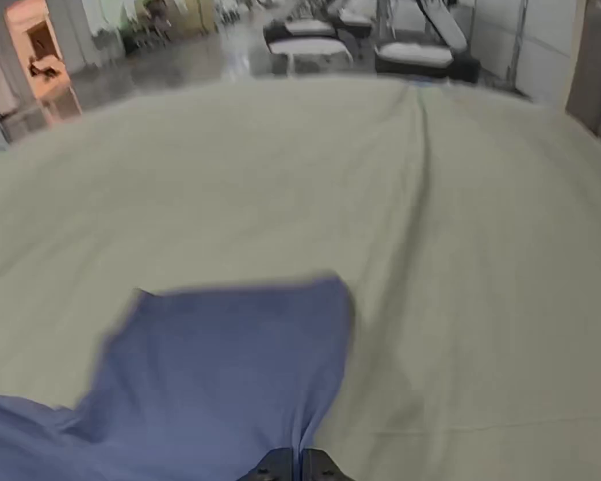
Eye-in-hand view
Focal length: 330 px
Tell me how far into the scene the point at (182, 54) sits, measured from the camera. Answer in centimeters. Tell me briefly. -> That's 481.7 cm.
Tell me how far into the scene the point at (230, 309) sits, measured from the camera. Answer in centimeters. Tell me briefly. -> That's 25.3 cm.
Tell me how far into the scene the point at (463, 151) sits, measured from the camera. Answer in centimeters. Tell me briefly. -> That's 42.9 cm.
